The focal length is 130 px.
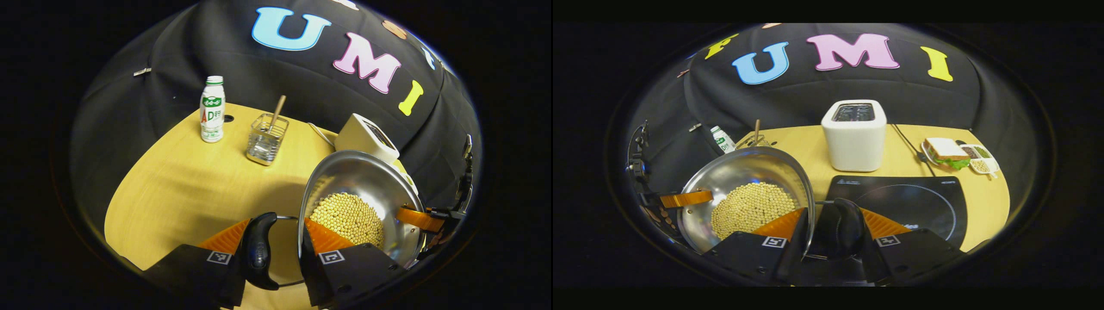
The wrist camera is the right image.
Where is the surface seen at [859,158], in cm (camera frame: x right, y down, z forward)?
(6.6, -1.7, 27.5)

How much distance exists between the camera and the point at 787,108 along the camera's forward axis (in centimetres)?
65.9

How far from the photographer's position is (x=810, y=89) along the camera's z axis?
0.556 m

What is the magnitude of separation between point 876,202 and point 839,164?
0.470 ft

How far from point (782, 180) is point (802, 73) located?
0.619 meters

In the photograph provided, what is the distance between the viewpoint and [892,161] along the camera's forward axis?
0.317 meters

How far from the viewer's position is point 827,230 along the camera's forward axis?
7.35 inches

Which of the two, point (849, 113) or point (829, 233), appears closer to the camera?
point (829, 233)

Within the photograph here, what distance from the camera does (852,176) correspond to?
26.6 centimetres

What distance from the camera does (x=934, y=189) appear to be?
192 millimetres

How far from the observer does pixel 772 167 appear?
211 millimetres

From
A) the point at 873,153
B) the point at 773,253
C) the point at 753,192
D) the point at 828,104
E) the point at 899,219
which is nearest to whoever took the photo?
the point at 773,253

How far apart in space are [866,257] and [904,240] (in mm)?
32

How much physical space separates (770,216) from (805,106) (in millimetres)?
653

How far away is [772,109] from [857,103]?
0.582 meters

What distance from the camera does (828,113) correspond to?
28.3 centimetres

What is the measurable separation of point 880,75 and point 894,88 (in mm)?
105

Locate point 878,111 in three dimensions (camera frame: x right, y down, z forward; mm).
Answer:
(111, -136, 252)

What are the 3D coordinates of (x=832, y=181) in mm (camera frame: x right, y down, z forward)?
(7, 39, 265)

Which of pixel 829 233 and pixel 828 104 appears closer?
pixel 829 233

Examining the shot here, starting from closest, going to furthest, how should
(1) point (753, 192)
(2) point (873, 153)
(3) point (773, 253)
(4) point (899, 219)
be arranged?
(3) point (773, 253) < (4) point (899, 219) < (1) point (753, 192) < (2) point (873, 153)

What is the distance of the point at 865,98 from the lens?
54.2 centimetres

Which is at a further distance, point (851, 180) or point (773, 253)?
point (851, 180)
